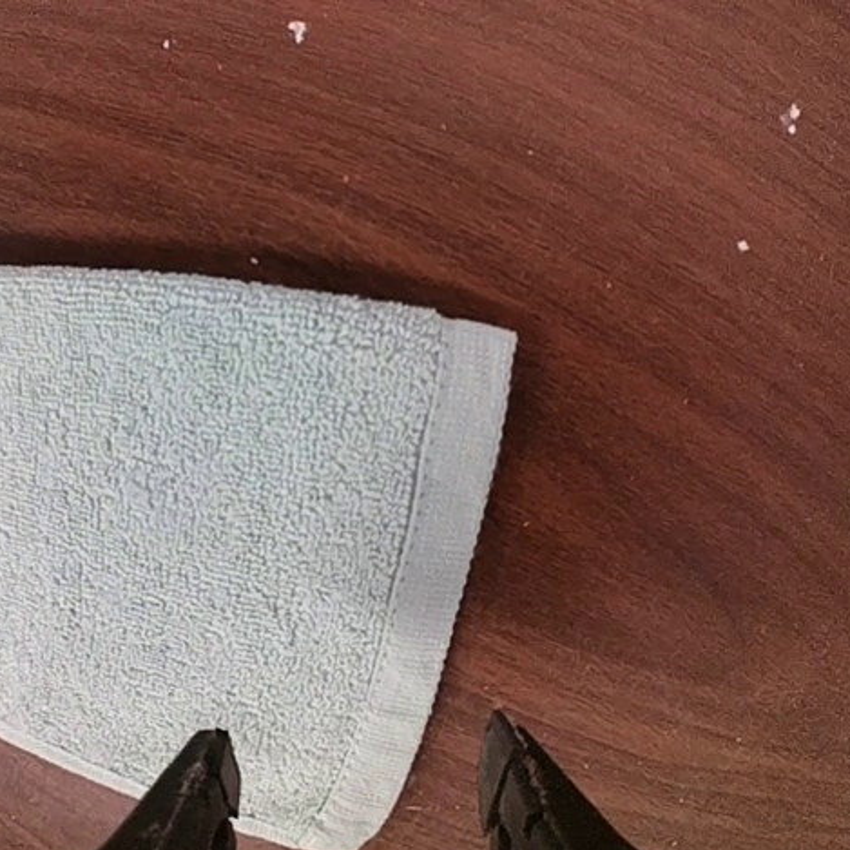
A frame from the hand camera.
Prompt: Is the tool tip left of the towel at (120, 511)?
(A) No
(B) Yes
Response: A

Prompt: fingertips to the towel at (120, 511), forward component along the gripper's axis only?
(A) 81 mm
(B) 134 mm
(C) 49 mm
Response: C

